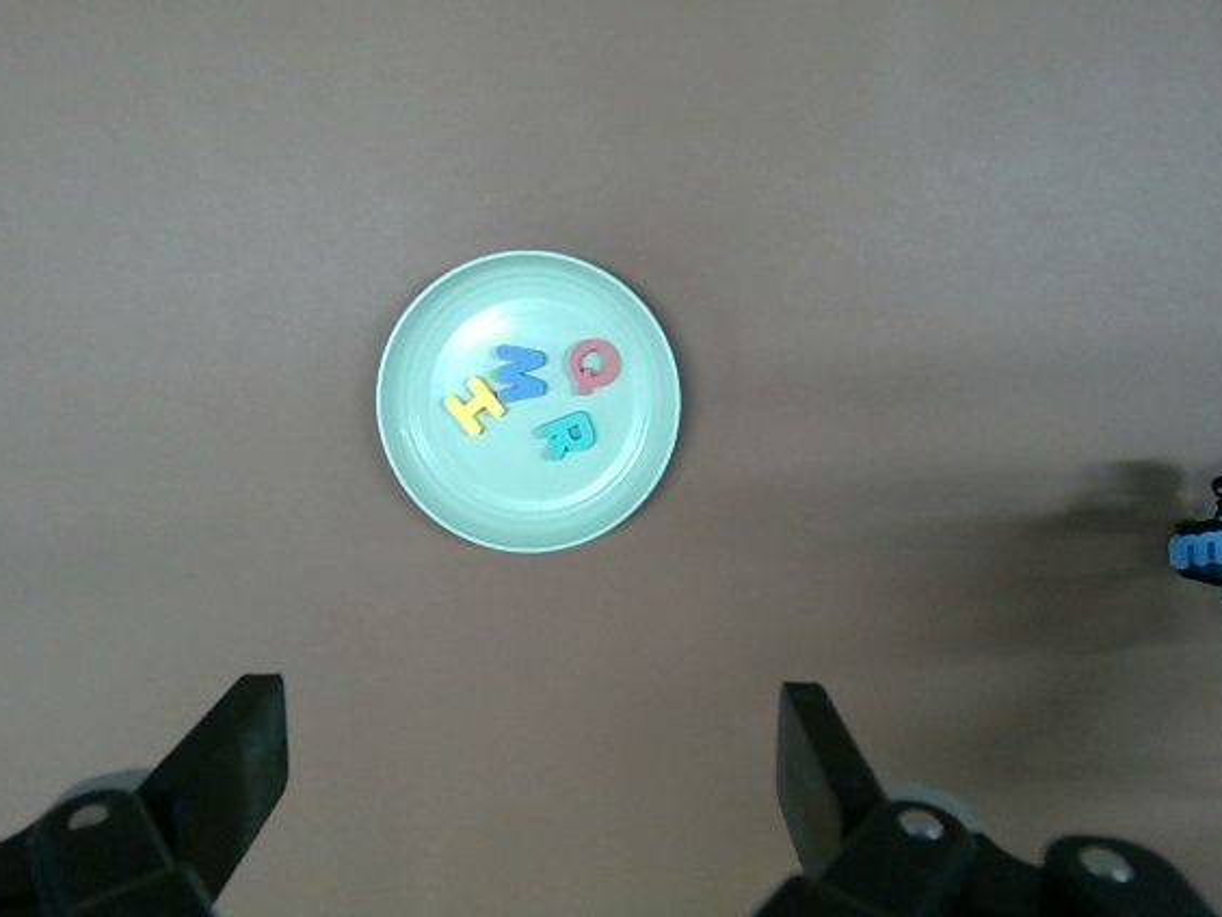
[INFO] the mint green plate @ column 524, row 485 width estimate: 20.0 cm
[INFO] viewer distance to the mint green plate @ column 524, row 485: 57.4 cm
